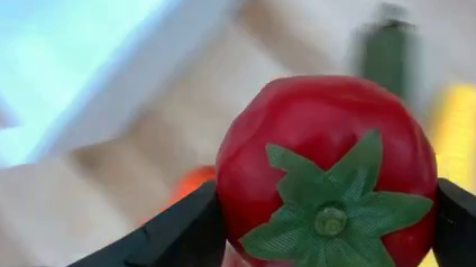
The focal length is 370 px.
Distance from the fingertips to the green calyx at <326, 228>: 0.03 m.
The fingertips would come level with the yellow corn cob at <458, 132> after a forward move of 0.11 m.
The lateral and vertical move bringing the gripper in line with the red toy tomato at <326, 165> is 0.00 m to the left and 0.02 m up.
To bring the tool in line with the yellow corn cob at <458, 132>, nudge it right.
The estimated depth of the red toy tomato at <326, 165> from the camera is 0.08 m.
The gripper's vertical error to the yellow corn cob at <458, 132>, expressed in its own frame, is 0.02 m down.
